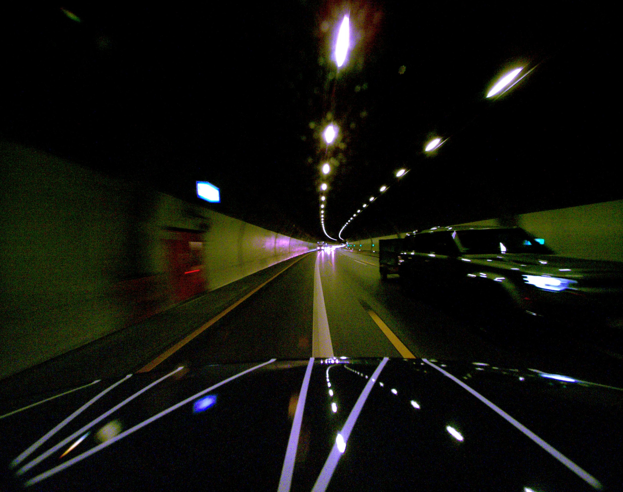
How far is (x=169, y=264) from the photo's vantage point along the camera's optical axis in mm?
6080

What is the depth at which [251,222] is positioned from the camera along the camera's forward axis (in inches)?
498

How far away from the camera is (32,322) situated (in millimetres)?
3103

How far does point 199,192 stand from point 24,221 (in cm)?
382

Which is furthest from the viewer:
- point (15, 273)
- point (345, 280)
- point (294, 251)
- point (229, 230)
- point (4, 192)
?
point (294, 251)

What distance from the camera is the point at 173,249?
20.8 feet

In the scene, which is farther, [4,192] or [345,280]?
[345,280]

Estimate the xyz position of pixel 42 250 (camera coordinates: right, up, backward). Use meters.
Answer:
(-4.05, -0.03, -3.28)

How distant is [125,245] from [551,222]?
18227mm

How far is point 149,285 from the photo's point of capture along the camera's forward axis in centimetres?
528

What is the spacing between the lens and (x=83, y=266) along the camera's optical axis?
3.85 metres

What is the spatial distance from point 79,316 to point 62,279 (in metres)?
0.68

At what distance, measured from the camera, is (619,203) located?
898cm

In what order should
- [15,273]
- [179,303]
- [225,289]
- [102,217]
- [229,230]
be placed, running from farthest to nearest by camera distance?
[229,230] > [225,289] > [179,303] > [102,217] > [15,273]

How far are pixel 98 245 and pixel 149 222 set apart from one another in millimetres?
1307

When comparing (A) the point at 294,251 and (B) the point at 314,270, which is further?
(A) the point at 294,251

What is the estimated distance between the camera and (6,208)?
9.36ft

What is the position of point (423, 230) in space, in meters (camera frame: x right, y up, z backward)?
(12.97, 2.16, -25.71)

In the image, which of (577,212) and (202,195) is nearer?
(202,195)

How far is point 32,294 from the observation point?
10.3 feet

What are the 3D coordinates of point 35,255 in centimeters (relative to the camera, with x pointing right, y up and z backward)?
(-405, -11, -320)

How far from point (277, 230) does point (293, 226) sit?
7171 mm

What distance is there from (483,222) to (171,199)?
773 inches
